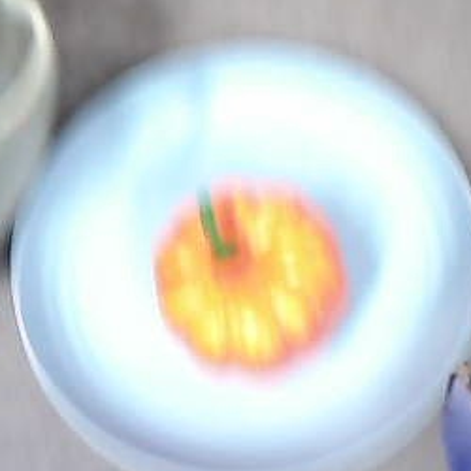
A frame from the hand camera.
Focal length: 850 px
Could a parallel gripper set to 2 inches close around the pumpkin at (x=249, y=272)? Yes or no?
no
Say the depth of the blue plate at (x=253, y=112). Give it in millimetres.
403 millimetres
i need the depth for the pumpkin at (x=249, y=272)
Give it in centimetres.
32.5 centimetres
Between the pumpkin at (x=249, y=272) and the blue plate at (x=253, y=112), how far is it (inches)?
4.2 inches
